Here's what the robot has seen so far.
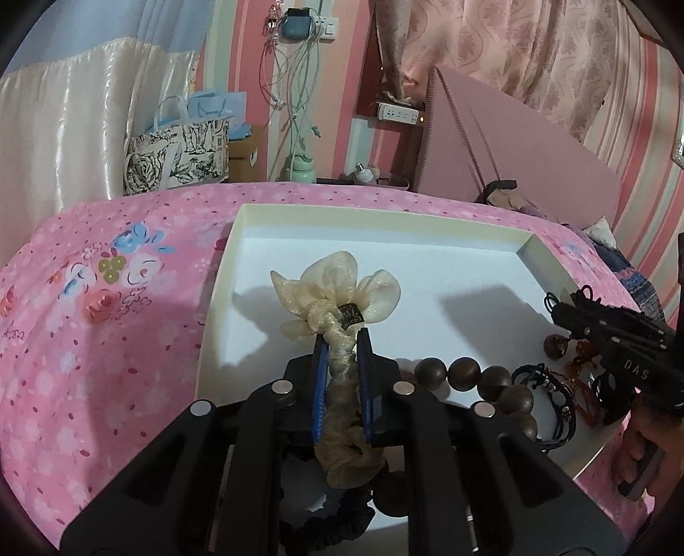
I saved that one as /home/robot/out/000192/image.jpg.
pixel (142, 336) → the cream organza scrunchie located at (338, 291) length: 12.9cm
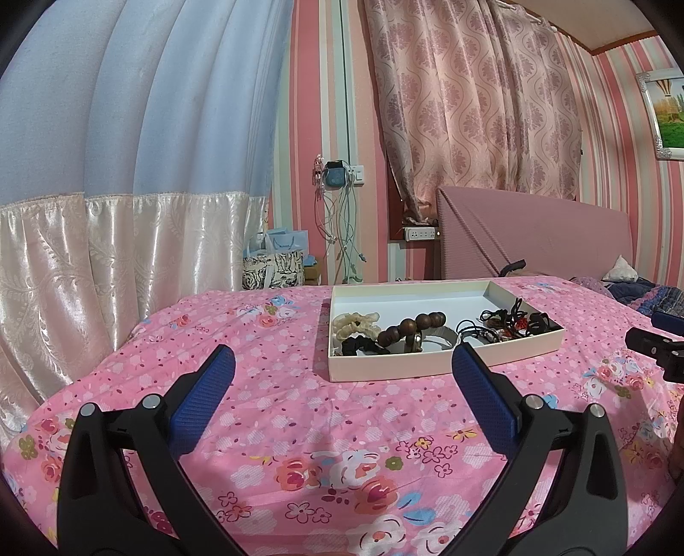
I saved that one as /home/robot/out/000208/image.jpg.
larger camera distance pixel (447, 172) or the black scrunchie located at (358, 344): pixel (447, 172)
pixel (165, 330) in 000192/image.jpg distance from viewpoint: 13.7cm
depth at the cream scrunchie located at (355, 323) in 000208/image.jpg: 34.5cm
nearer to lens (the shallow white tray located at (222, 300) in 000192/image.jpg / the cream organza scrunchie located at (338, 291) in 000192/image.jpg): the cream organza scrunchie
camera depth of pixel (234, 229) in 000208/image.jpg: 63.9cm
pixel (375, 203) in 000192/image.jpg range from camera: 28.8cm
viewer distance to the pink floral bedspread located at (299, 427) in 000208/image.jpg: 20.3cm
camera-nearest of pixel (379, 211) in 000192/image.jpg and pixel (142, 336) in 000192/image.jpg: pixel (142, 336) in 000192/image.jpg
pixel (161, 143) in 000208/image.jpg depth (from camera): 38.6cm
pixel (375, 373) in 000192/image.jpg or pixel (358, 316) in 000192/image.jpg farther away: pixel (358, 316) in 000192/image.jpg
